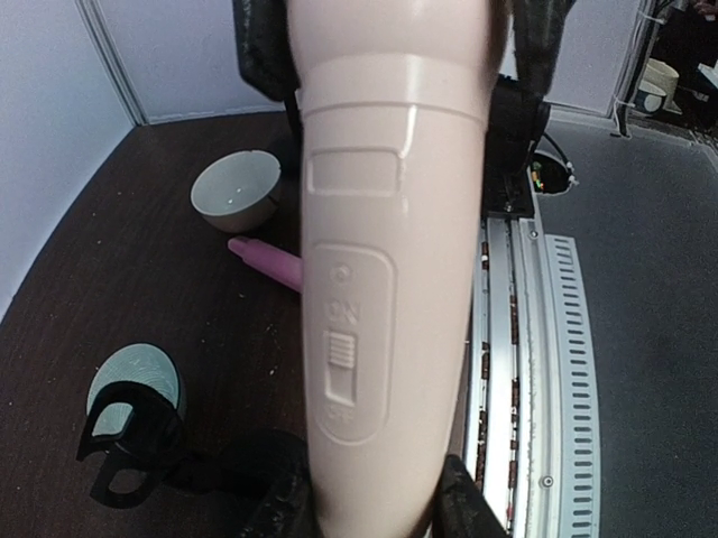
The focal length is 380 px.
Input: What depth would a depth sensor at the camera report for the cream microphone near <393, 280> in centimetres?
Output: 5.8
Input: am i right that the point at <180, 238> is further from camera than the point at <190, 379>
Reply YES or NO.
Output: YES
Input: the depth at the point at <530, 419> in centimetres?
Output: 30.3
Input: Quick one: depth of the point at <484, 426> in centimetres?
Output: 30.7
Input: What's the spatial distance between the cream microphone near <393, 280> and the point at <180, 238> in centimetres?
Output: 48.7
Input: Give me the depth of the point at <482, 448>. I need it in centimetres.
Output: 29.5
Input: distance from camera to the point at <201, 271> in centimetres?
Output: 43.0
